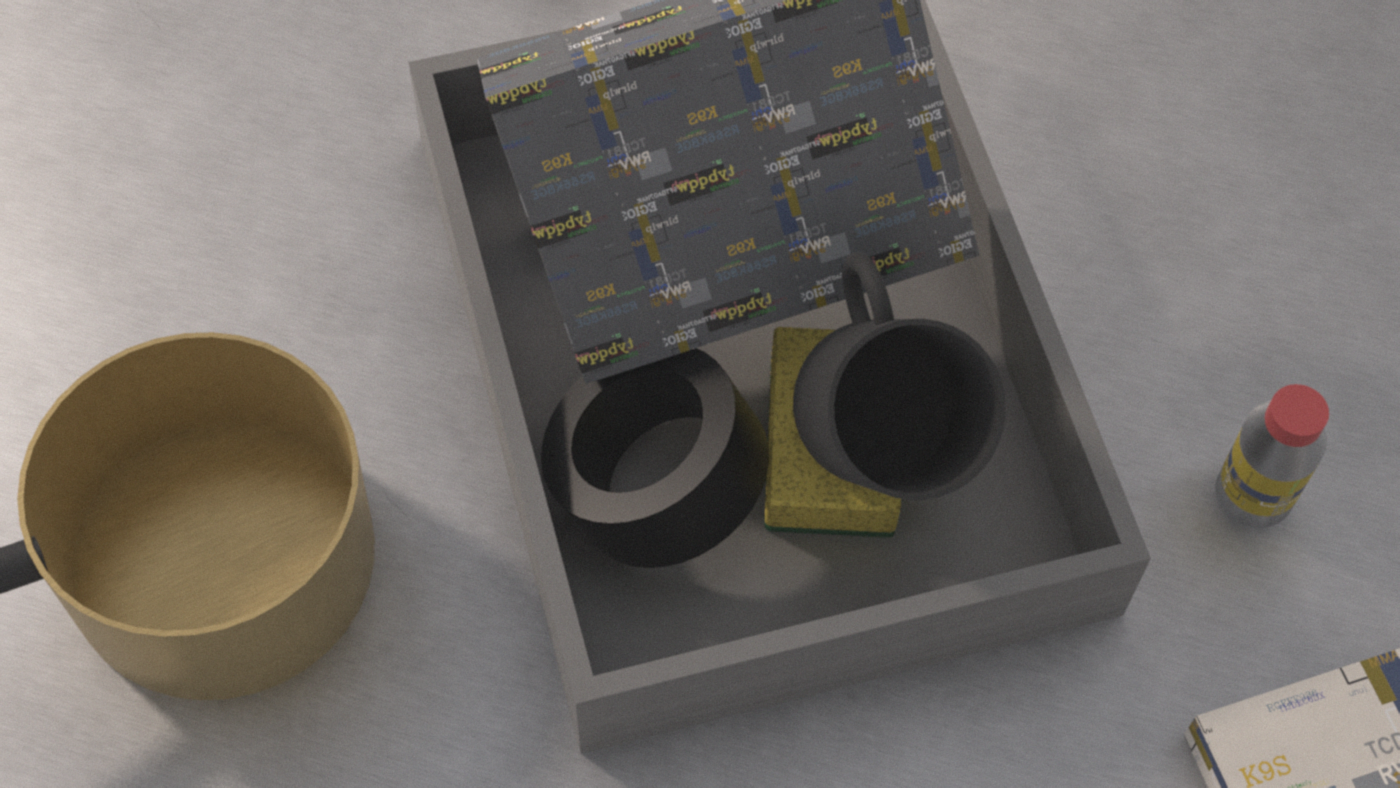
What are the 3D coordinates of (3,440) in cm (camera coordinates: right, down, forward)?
(-38.6, 2.6, 121.7)

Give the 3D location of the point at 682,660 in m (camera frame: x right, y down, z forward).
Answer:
(-0.009, 0.131, 1.082)

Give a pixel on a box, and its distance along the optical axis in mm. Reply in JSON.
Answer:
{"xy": [725, 165], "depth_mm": 1113}

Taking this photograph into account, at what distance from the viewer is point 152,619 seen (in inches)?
45.80

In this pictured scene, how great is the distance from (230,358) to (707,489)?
264mm

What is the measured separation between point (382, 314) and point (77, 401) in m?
0.19

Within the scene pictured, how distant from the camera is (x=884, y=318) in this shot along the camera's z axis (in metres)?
1.08

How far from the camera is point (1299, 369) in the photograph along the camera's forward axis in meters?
1.25

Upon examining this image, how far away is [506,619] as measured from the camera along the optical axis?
3.842 feet

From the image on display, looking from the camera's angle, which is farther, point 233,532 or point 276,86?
point 276,86

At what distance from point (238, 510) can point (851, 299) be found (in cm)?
35.3

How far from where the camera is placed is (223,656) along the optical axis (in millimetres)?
1095

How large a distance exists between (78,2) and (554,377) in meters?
0.40

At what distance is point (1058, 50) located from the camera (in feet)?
4.45

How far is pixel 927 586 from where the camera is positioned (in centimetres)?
118.1

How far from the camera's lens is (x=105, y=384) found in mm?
1144

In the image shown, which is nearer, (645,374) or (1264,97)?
(645,374)
